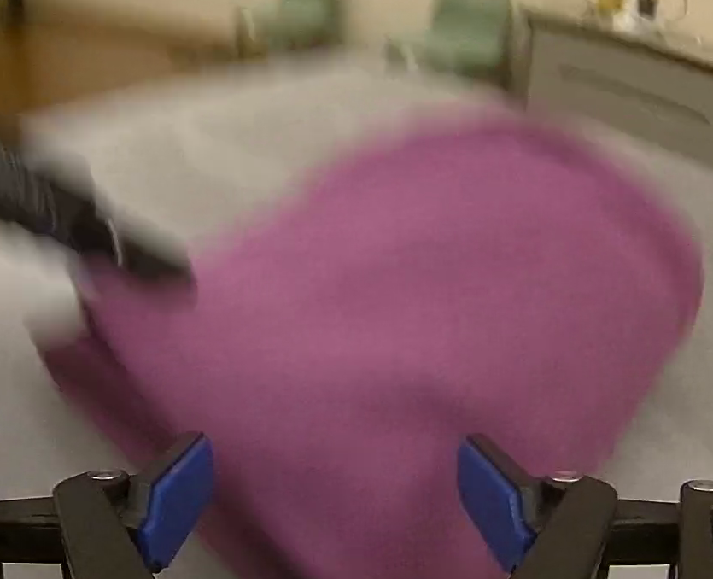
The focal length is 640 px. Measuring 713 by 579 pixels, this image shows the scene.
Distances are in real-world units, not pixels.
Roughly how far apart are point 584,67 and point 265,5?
135.1 cm

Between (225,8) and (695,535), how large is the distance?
106.22 inches

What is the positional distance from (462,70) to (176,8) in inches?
61.74

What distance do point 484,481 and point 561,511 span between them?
0.083ft

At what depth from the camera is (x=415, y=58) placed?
1.643 metres

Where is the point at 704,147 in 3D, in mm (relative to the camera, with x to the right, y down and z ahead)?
(760, -313, 1203)

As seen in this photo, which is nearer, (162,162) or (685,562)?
(685,562)

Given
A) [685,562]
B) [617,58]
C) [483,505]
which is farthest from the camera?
[617,58]

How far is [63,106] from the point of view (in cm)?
197.4

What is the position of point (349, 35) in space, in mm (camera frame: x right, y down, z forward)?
(-20, -895, 2099)

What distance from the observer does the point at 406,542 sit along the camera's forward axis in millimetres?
128

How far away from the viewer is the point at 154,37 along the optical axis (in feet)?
8.994

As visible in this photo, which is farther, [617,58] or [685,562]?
[617,58]

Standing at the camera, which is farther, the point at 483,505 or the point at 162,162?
the point at 162,162

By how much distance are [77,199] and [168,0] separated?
2.896m

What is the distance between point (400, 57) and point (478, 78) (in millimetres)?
258

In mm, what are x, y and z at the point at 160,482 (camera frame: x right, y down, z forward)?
(-30, 29, 89)

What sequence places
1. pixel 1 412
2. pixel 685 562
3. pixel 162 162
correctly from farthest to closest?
pixel 162 162 > pixel 1 412 > pixel 685 562

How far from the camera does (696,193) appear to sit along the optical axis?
374 millimetres

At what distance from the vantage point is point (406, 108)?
46.5 cm

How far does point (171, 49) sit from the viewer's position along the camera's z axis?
2.620 m

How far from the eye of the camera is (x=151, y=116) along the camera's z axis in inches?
17.00

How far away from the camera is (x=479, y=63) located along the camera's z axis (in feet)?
5.645
